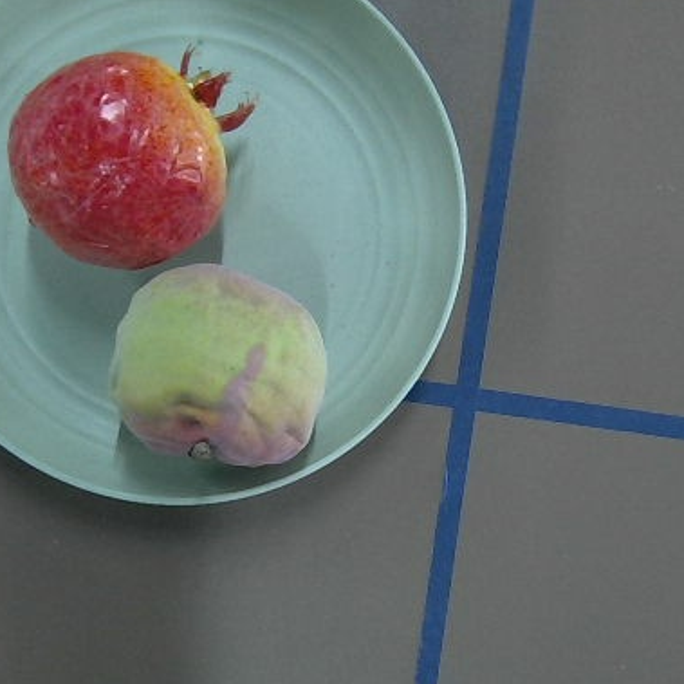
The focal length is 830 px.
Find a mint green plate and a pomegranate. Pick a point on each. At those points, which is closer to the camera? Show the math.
Mint green plate: pixel (347, 184), depth ~ 35.2 cm
Pomegranate: pixel (114, 139), depth ~ 28.1 cm
Depths: 28.1 < 35.2
Closer to the camera: pomegranate
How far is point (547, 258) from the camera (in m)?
0.363
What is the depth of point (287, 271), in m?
0.353
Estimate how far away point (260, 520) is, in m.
0.356
